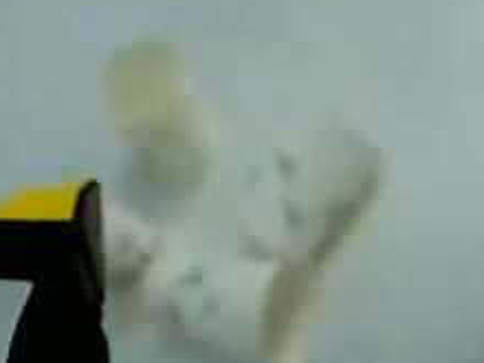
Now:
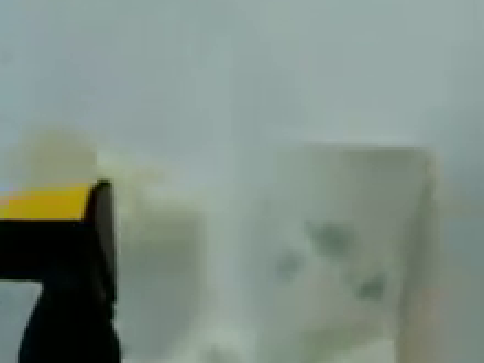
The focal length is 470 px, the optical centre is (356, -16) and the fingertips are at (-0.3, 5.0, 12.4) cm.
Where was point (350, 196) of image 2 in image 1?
[313, 146]
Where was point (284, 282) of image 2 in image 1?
[243, 192]
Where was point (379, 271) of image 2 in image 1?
[304, 207]
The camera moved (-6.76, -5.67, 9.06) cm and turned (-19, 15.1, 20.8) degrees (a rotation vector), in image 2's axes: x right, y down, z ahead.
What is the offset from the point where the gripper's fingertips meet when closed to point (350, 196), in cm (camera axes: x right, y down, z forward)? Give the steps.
In image 1: (313, 146)
Lens distortion: significant, but it mostly cancels in the depth
With the camera's turn undone = (313, 146) rotated by (19, -15.1, -20.8) degrees = (224, 17)
Shift in y = 17 − 196 = -179 px
Pixels from centre = 17 − (-16) = 33 px
Depth = (focal length × move down − pixels from centre × move ahead) / shift = (470 × (-5.67) − 33 × 9.06) / (-179) = (-2664.9 − 298.98) / (-179) = -2963.88 / (-179) = 16.6 cm
Right of the camera ≈ -0.2 cm
Down from the camera ≈ 8.0 cm
From the fingertips = (right, down, depth) − fingertips = (-0.2, 8.0, 16.6) − (-0.3, 5.0, 12.4) = (0.1, 3.0, 4.2) cm
Between the fingers? no
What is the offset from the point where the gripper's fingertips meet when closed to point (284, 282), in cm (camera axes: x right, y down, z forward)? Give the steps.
In image 1: (243, 192)
Lens distortion: too large to triangulate
Depth by eye ≈ 16.1 cm
Right of the camera ≈ -2.9 cm
Down from the camera ≈ 12.1 cm
From the fingertips = (right, down, depth) − fingertips = (-2.9, 12.1, 16.1) − (-0.3, 5.0, 12.4) = (-2.6, 7.1, 3.7) cm
Between the fingers? no
